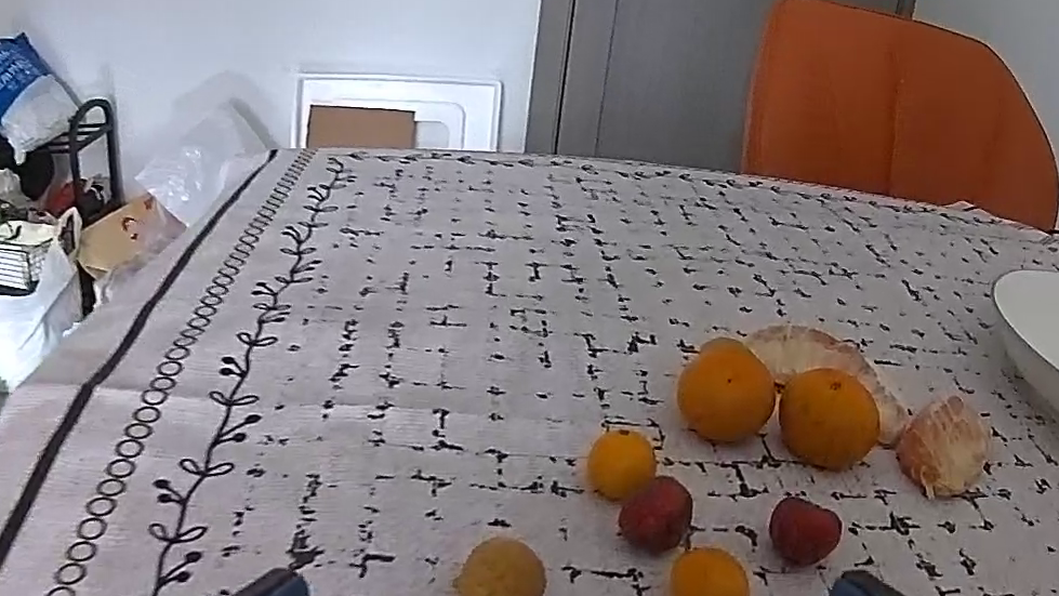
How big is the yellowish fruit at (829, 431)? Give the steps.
Actual span ≈ 4.0 cm
Edge pixels: (829, 369), (829, 468)
Span in pixels = 468 - 369 = 99 px
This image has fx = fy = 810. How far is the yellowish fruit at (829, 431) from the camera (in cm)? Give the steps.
Distance from the camera = focal length · actual span / span in pixels = 810 · 4.0 / 99 = 32.7 cm
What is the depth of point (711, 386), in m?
0.314
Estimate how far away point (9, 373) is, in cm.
140.7
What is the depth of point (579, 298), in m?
0.408
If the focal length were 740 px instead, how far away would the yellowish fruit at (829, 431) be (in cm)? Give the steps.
Distance from the camera = focal length · actual span / span in pixels = 740 · 4.0 / 99 = 29.9 cm
